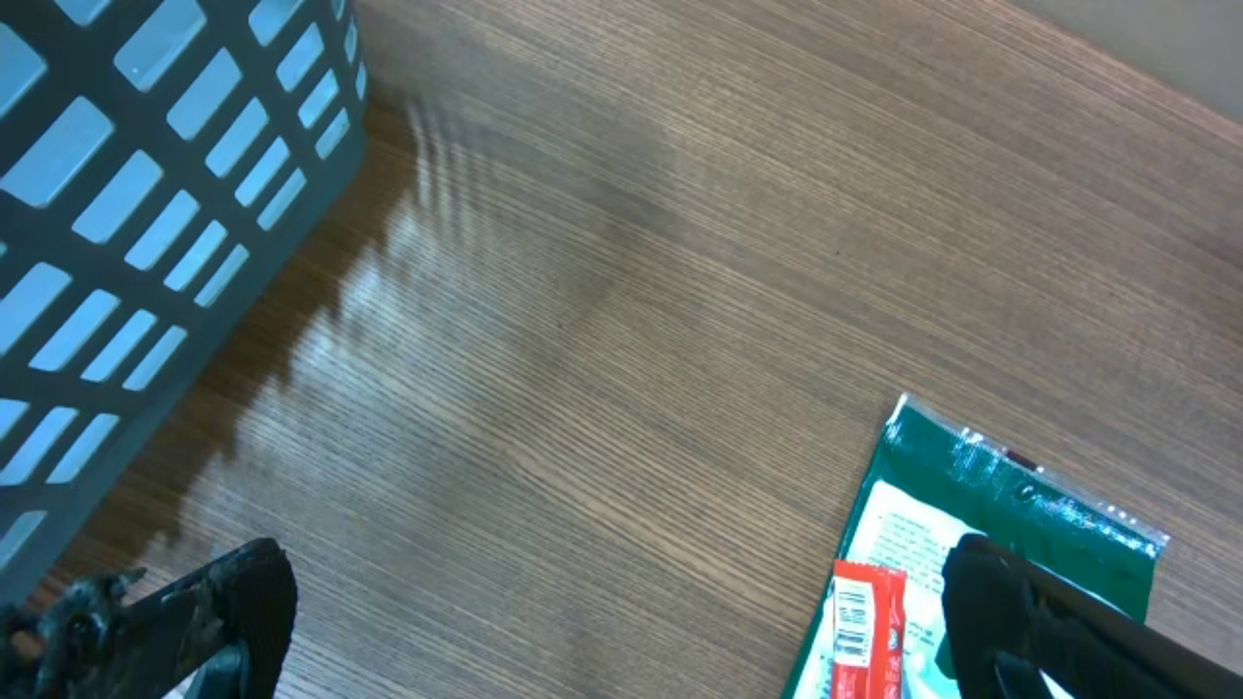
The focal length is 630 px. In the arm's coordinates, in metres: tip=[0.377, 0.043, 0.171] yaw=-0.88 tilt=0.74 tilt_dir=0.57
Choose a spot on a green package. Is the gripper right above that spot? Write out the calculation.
Green package: pixel (952, 486)
Where the gripper would land: (573, 547)
Error right in the picture ≈ 0.176 m
Error up in the picture ≈ 0.027 m
Picture right, in the arm's axes = (cos(yaw), sin(yaw)) = (cos(-0.88), sin(-0.88)) = (0.637, -0.771)
Picture up, in the arm's axes = (-sin(yaw), cos(yaw)) = (0.771, 0.637)
Move = error right * picture right + error up * picture up = 0.176 * (0.637, -0.771) + 0.027 * (0.771, 0.637) = (0.133, -0.118) m
New position = tip + move = (0.377, 0.043) + (0.133, -0.118) = (0.510, -0.075) m
Length of the move = sqrt(0.133^2 + (-0.118)^2) = 0.178 m
Lined up (within 0.02 m)? 0.178 >= 0.02, so no
